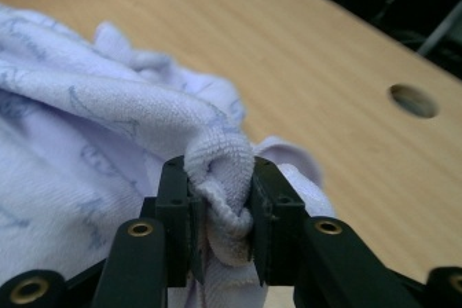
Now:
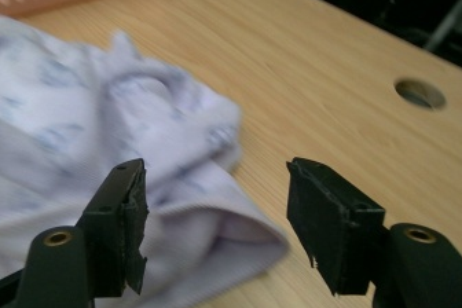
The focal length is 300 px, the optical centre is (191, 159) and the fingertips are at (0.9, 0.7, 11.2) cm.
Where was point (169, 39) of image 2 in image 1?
[164, 26]
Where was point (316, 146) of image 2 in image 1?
[307, 148]
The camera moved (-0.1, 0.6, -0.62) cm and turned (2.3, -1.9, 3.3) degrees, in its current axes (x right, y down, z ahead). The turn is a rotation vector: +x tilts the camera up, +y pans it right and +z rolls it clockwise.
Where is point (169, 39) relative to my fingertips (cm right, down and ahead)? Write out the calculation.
Same point in image 1: (164, 26)
Lens distortion: small
Corrected for the turn = (164, 26) rotated by (-2.3, 1.9, -3.3) degrees = (167, 42)
Parallax in y = 42 - 39 = 3 px, too small to triangulate
Depth by eye ≈ 33.2 cm
Right of the camera = (x - centre x) × depth / focal length = (169 - 191) × 33.2 / 300 = -2.4 cm
Down from the camera = (y - centre y) × depth / focal length = (39 - 159) × 33.2 / 300 = -13.3 cm
Offset = (right, down, depth) - fingertips = (-2.4, -13.3, 33.2) - (0.9, 0.7, 11.2) = (-3.3, -14.0, 22.0) cm
Would closing now pinch that exact spot? no
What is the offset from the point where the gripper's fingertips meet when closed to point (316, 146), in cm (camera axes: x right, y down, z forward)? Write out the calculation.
Same point in image 1: (307, 148)
Lens distortion: small
Corrected for the turn = (307, 148) rotated by (-2.3, 1.9, -3.3) degrees = (318, 153)
Parallax in y = 153 - 146 = 7 px, too small to triangulate
Depth by eye ≈ 24.8 cm
Right of the camera = (x - centre x) × depth / focal length = (316 - 191) × 24.8 / 300 = 10.3 cm
Down from the camera = (y - centre y) × depth / focal length = (146 - 159) × 24.8 / 300 = -1.1 cm
Offset = (right, down, depth) - fingertips = (10.3, -1.1, 24.8) - (0.9, 0.7, 11.2) = (9.4, -1.8, 13.6) cm
Would closing now pinch that exact spot? no
